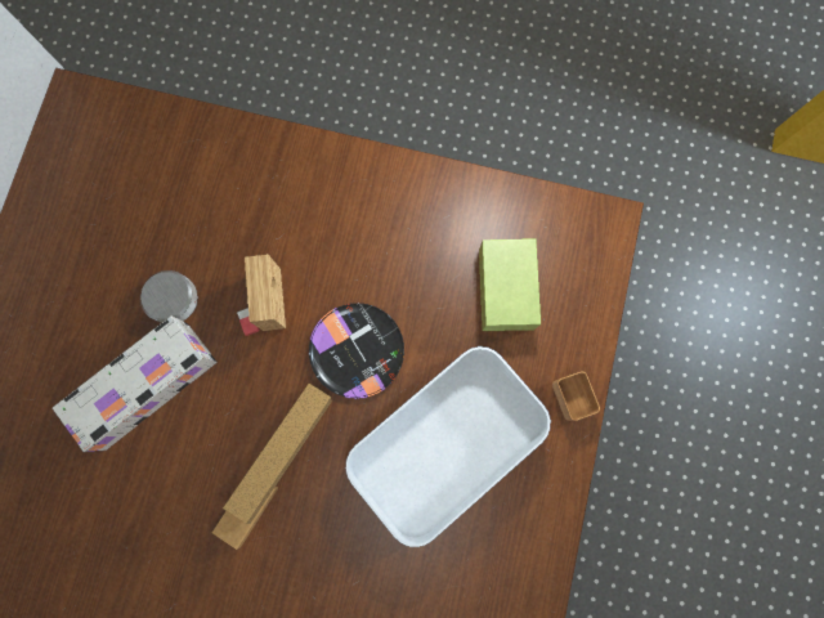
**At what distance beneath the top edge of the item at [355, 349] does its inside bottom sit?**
8 mm

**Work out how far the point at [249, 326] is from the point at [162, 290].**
149 mm

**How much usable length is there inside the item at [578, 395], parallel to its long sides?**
65 mm

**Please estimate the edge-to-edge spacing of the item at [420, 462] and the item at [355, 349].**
41 mm

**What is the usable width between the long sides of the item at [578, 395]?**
45 mm

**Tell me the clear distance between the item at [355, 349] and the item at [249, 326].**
86 mm

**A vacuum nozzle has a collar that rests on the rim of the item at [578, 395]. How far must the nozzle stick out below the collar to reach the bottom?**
40 mm

